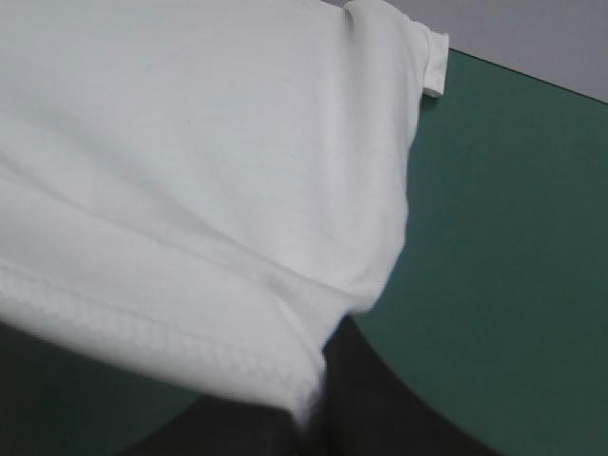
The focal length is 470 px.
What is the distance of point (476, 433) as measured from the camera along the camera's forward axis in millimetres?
321

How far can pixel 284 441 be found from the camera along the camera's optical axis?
6.5 cm

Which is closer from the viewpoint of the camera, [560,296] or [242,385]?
[242,385]

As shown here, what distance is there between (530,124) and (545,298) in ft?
0.521

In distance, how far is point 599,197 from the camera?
1.316 ft

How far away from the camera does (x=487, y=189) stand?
0.396m

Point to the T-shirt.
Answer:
(190, 171)

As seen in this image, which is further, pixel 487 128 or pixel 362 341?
pixel 487 128

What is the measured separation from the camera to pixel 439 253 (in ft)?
1.215

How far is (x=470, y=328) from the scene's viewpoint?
0.349 meters

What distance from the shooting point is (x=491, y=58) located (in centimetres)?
45.3

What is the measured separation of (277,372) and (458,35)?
0.455m

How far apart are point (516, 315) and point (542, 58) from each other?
0.258 metres

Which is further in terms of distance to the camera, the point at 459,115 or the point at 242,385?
the point at 459,115

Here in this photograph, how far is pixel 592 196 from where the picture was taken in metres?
0.401

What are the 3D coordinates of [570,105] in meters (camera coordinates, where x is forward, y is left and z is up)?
(0.439, -0.248, 0.093)

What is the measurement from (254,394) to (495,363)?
313mm

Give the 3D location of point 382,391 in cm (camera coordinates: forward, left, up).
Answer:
(7.7, -1.3, -3.0)
